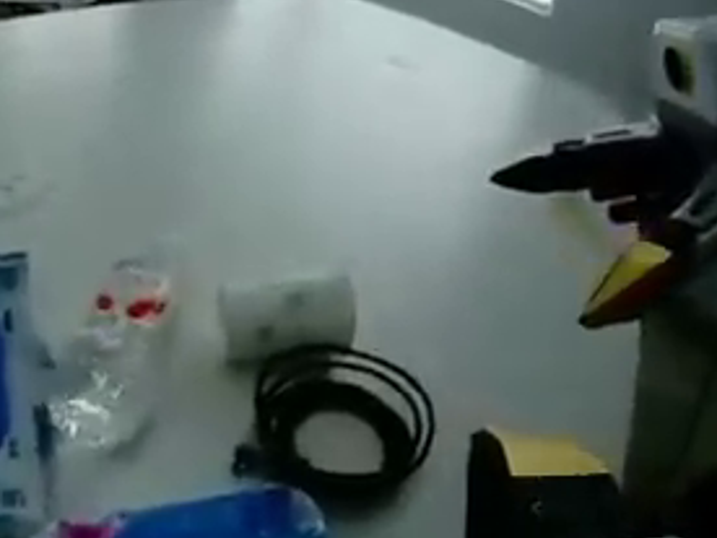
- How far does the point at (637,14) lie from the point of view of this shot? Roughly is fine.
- I'd say 1.9 meters.
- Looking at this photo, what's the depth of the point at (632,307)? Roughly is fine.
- Maybe 0.2 meters.
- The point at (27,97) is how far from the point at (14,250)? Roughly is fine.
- I'd say 0.3 meters.
